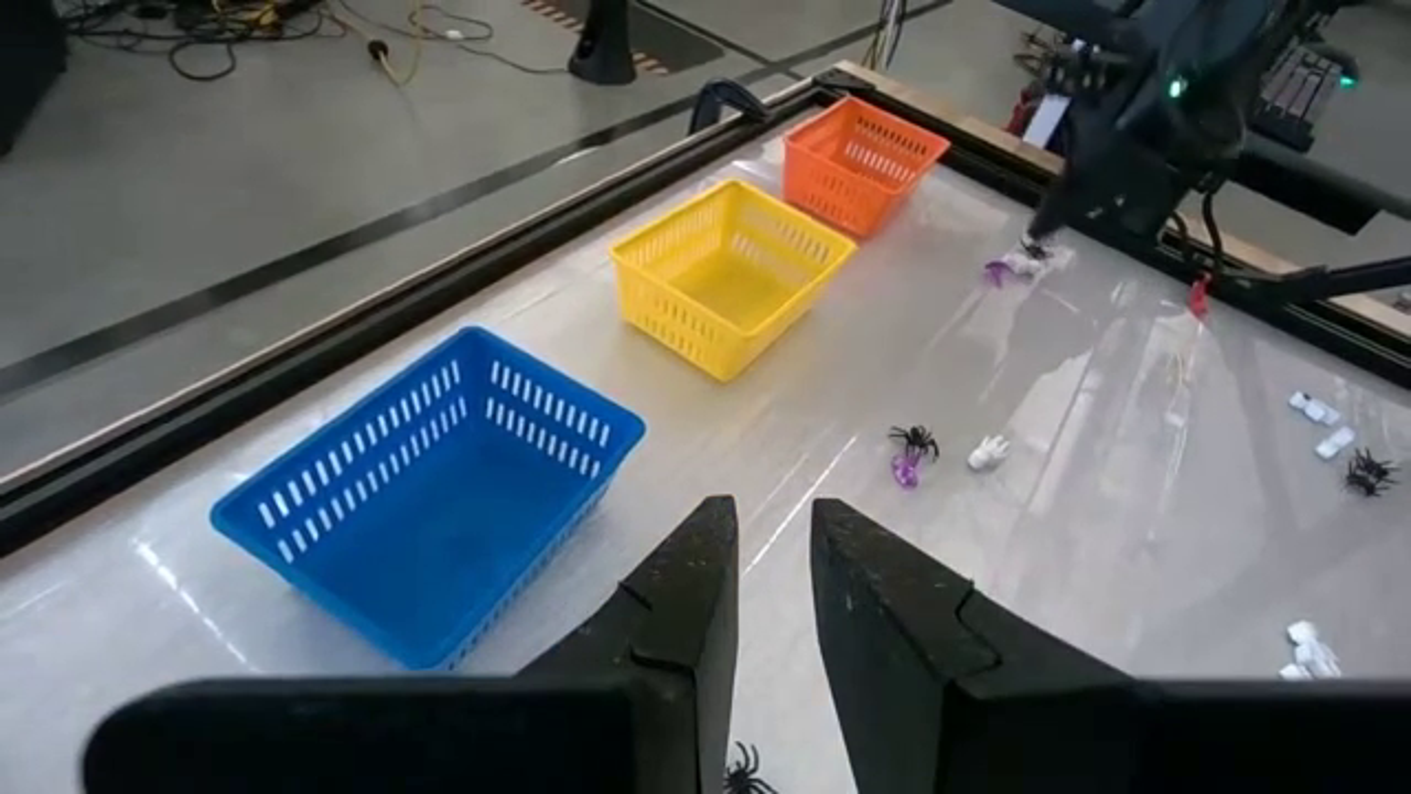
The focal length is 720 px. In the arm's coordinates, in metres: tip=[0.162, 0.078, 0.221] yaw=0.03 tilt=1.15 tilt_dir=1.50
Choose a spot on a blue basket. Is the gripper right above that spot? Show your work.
Blue basket: pixel (419, 508)
Going straight down, the gripper lands: below the picture
Offset right in the picture ≈ -0.113 m
Offset up in the picture ≈ 0.151 m
Picture right, in the arm's axes = (cos(yaw), sin(yaw)) = (cos(0.03), sin(0.03)) = (1.000, 0.030)
Picture up, in the arm's axes = (-sin(yaw), cos(yaw)) = (-0.030, 1.000)
Move = offset right × picture right + offset up × picture up = -0.113 × (1.000, 0.030) + 0.151 × (-0.030, 1.000) = (-0.118, 0.148) m
Target = tip + move = (0.162, 0.078) + (-0.118, 0.148) = (0.044, 0.226) m
Distance to move = √((-0.118)² + 0.148²) = 0.189 m
Lined up (within 0.02 m)? 0.189 ≥ 0.02, so no
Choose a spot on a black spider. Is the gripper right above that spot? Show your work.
Black spider: pixel (918, 440)
Going straight down, the gripper lands: below the picture
Offset right in the picture ≈ 0.173 m
Offset up in the picture ≈ 0.248 m
Picture right, in the arm's axes = (cos(yaw), sin(yaw)) = (cos(0.03), sin(0.03)) = (1.000, 0.030)
Picture up, in the arm's axes = (-sin(yaw), cos(yaw)) = (-0.030, 1.000)
Move = offset right × picture right + offset up × picture up = 0.173 × (1.000, 0.030) + 0.248 × (-0.030, 1.000) = (0.166, 0.253) m
Target = tip + move = (0.162, 0.078) + (0.166, 0.253) = (0.328, 0.331) m
Distance to move = √(0.166² + 0.253²) = 0.303 m
Lined up (within 0.02 m)? 0.303 ≥ 0.02, so no
